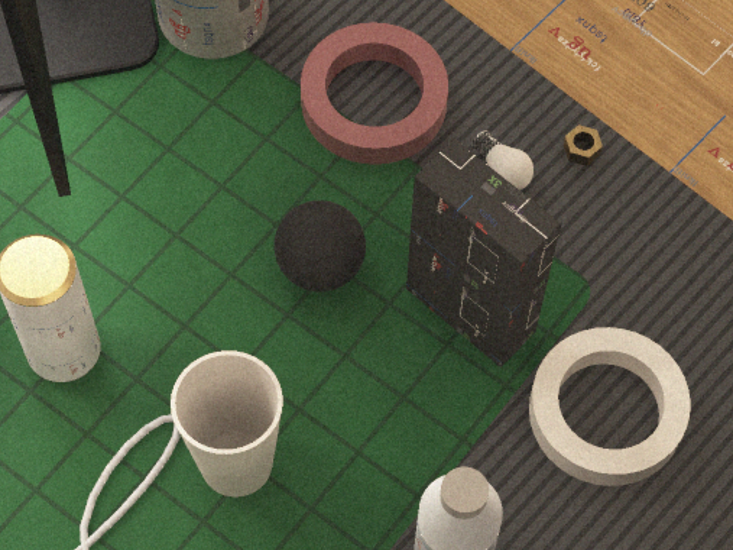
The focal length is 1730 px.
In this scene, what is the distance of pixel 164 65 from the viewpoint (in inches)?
53.93

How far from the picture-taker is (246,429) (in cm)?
122.3

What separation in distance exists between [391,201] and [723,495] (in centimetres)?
33.2

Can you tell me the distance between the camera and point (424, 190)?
3.737ft

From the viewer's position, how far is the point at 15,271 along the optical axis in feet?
3.733

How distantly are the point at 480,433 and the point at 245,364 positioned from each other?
0.636 feet

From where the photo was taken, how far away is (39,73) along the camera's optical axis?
41.82 inches

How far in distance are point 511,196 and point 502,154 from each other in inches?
7.14

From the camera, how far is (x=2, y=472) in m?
1.217

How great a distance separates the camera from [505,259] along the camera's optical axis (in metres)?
1.122

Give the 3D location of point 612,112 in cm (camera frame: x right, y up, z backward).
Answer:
(33.0, 21.8, -232.0)

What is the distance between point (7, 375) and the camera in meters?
1.250

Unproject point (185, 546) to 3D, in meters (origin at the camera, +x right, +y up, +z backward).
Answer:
(-0.125, -0.187, -1.194)

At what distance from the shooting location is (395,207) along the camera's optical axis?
1316 millimetres

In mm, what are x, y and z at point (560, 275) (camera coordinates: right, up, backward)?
(145, 0, -1292)
